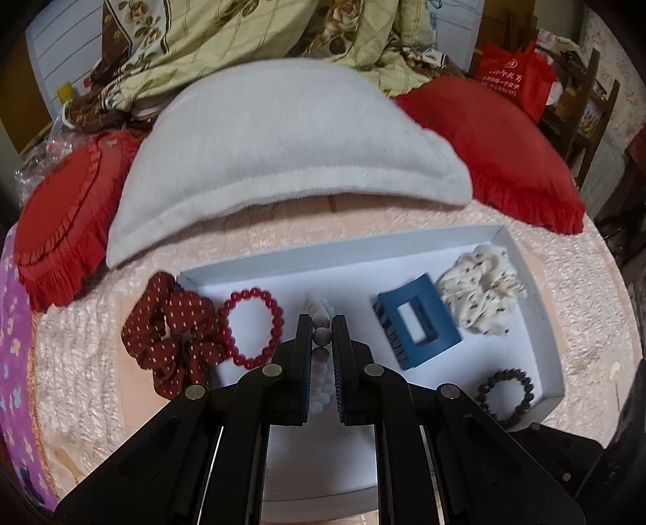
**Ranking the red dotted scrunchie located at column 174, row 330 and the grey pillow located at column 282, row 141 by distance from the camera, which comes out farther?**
Farther: the grey pillow

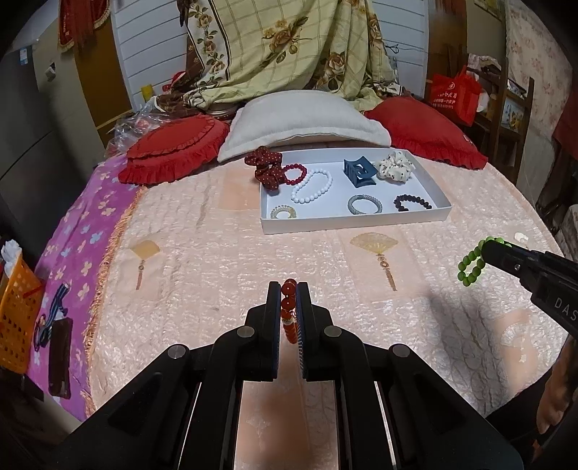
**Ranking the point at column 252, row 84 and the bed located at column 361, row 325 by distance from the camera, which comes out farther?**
Farther: the point at column 252, row 84

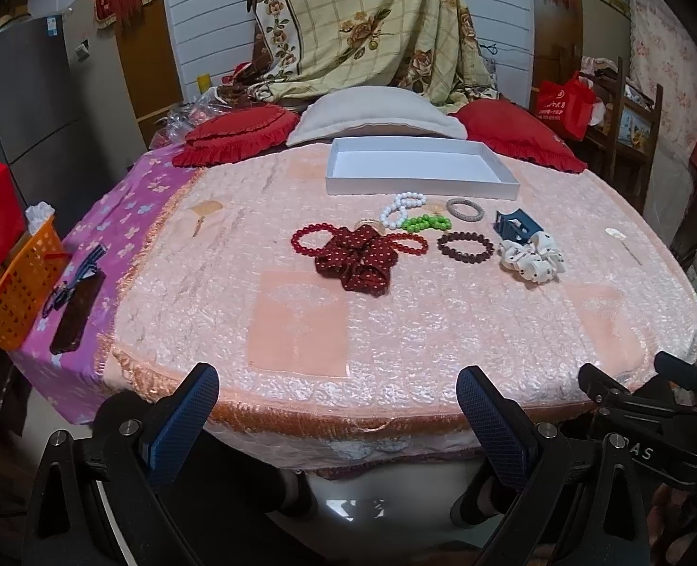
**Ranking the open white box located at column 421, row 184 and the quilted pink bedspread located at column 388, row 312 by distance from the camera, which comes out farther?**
Farther: the open white box

